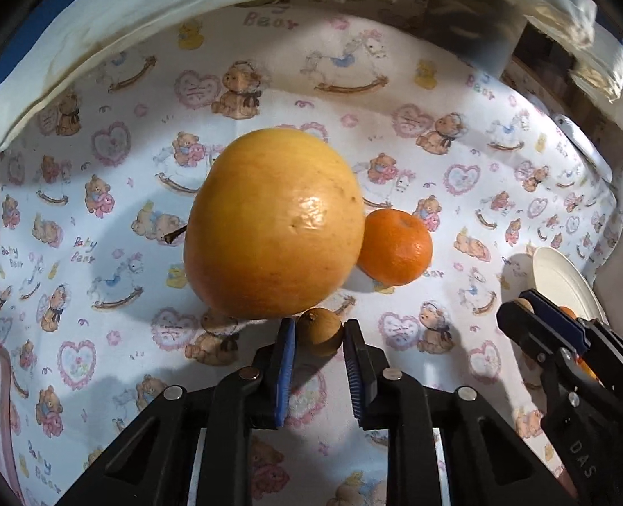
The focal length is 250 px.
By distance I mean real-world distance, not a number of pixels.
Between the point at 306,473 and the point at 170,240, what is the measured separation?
0.160m

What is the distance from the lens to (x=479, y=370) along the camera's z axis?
126mm

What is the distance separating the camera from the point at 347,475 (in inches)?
3.30

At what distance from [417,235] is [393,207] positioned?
0.175 ft

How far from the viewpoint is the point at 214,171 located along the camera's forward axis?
0.271 ft

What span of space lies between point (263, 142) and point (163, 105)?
0.298 ft

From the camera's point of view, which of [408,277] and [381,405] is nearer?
[381,405]

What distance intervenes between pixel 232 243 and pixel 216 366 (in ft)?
0.239

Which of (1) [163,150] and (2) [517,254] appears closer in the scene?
(1) [163,150]

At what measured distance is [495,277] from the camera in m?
0.184

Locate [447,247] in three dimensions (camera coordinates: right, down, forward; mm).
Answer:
(116, -5, 194)

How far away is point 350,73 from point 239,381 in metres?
0.151

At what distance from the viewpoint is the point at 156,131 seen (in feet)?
0.404

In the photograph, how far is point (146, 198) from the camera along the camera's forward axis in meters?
0.149

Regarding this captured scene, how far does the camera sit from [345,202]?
93mm

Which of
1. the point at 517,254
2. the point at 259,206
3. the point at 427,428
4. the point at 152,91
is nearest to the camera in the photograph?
the point at 427,428

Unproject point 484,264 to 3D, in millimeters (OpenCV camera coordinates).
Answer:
(160, 10, 192)

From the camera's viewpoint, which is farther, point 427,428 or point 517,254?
point 517,254

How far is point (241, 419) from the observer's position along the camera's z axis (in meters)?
0.057

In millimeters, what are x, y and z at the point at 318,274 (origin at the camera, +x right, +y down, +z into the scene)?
(3, 8, 92)

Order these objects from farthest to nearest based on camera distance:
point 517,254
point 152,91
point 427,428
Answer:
point 517,254 → point 152,91 → point 427,428

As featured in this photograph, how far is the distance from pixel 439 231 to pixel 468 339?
96 millimetres

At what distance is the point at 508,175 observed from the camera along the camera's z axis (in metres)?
0.164
